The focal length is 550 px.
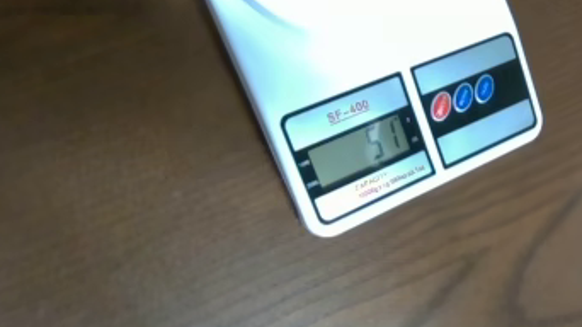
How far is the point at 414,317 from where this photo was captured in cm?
28.5

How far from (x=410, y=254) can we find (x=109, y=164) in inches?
6.04

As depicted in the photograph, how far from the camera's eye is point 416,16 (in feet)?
0.921

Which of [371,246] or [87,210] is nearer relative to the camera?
[87,210]

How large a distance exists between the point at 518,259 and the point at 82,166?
23.2 cm

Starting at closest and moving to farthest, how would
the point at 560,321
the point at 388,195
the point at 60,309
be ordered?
the point at 60,309
the point at 388,195
the point at 560,321

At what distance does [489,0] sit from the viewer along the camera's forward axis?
11.57 inches

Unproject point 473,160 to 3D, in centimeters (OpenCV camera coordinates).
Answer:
(9.9, -0.2, 28.8)

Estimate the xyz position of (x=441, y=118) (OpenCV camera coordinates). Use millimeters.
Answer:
(79, -24, 284)

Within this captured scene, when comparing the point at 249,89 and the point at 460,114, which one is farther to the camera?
the point at 460,114

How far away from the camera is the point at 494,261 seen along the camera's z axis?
0.299 metres

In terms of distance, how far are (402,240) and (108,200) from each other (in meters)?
0.144

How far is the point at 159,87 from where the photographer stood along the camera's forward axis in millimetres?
274

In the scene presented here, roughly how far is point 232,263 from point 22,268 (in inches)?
3.39

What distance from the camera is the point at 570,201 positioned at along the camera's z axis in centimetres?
31.6

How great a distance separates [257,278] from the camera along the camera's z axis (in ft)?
0.890

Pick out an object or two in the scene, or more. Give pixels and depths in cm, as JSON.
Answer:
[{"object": "scale", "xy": [254, 34], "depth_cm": 26.2}]

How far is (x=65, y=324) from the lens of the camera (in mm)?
252
